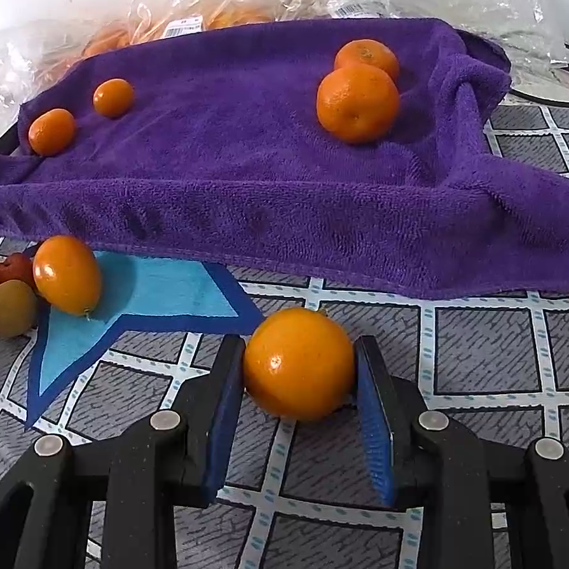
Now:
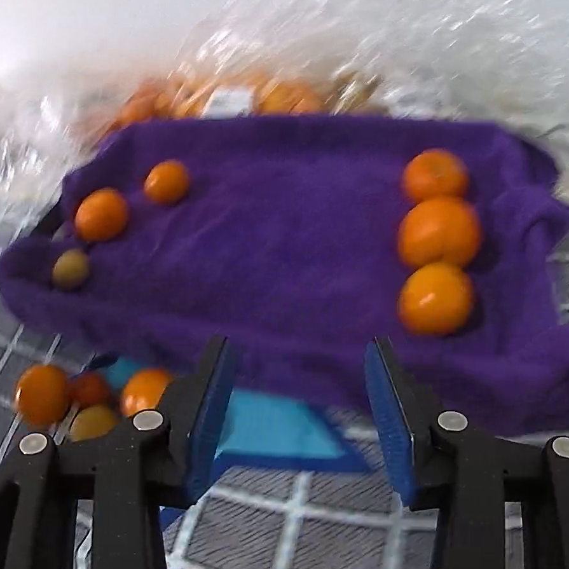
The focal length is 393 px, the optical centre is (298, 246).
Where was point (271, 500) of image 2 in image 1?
[160, 363]
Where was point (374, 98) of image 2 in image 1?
[316, 9]
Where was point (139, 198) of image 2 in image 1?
[90, 118]
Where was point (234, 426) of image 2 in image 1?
[134, 292]
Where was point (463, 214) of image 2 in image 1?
[380, 73]
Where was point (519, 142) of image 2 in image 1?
[461, 33]
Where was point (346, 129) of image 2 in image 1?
[286, 35]
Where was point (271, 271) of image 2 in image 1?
[195, 152]
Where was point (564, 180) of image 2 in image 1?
[516, 74]
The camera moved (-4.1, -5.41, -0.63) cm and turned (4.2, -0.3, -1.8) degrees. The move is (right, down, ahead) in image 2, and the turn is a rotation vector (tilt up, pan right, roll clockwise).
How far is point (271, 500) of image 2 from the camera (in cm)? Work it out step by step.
In image 1: (160, 363)
Lens distortion: too large to triangulate
Depth ≈ 13.9 cm
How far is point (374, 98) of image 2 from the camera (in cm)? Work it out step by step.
In image 1: (316, 9)
Lens distortion: too large to triangulate
Depth ≈ 31.2 cm
